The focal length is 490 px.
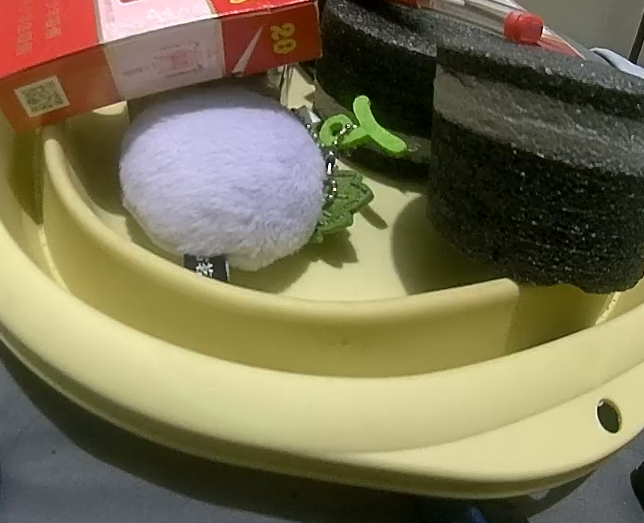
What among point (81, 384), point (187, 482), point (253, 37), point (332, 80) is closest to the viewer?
point (81, 384)

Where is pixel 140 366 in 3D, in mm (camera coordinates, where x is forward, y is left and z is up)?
(75, 30, -17)

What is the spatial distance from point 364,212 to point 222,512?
0.316 ft

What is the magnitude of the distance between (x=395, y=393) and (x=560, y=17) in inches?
82.53

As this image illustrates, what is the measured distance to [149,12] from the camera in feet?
0.36

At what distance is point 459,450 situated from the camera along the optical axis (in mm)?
79

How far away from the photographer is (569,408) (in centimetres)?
8.9

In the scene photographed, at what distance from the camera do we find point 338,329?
9.9 cm

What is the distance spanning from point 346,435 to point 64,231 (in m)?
0.08

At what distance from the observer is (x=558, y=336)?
0.373 ft

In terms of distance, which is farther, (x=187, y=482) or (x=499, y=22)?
(x=499, y=22)

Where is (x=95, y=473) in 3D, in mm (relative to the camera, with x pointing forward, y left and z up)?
(92, 48, -47)

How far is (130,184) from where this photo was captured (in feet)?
0.40

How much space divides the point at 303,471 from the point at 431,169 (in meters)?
0.07

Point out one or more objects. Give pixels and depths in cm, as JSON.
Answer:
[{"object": "lilac plush ball", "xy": [226, 185], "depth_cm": 11.9}, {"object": "green charm", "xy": [358, 125], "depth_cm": 14.3}, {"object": "red cigarette box", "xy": [146, 25], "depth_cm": 10.8}, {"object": "pale yellow basin", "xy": [290, 377], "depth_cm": 7.9}]

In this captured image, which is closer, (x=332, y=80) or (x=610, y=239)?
(x=610, y=239)

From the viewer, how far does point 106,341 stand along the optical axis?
3.00 inches

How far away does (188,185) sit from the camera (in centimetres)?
11.9
